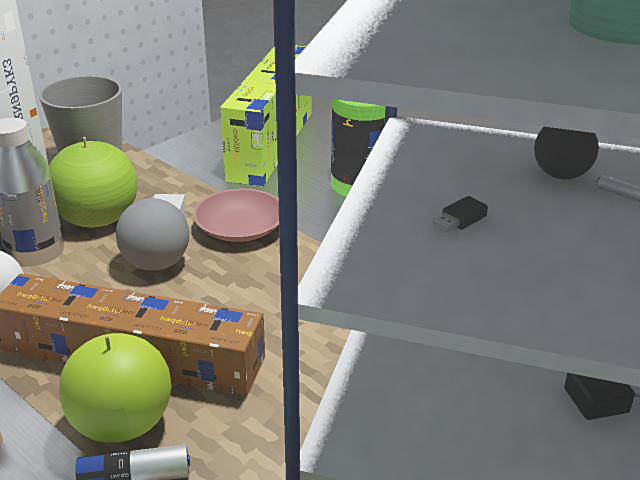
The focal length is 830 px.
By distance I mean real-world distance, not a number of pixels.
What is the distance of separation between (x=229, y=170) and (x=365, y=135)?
0.503 ft

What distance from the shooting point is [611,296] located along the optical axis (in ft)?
1.530

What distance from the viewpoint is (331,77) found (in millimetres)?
380

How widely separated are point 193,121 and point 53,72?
28.4 cm

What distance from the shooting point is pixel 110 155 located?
76.3 cm

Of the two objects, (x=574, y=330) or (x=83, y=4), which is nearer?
(x=574, y=330)

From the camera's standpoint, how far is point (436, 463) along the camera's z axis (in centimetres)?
54.0

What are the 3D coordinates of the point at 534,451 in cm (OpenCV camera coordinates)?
(14.2, 14.0, 54.9)

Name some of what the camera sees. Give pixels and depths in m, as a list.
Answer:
- cup (83, 118): 0.802 m
- battery (136, 465): 0.527 m

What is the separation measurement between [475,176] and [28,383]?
361 mm

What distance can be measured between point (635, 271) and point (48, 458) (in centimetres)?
39.6

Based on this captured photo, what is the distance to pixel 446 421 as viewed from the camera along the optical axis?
571mm

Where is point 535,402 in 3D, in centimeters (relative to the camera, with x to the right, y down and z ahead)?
(15.3, 11.5, 58.7)

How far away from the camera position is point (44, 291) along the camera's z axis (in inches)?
25.07

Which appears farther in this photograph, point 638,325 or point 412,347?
point 412,347

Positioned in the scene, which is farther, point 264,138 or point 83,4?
point 83,4

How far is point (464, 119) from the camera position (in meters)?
1.001

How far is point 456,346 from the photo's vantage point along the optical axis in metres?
0.442
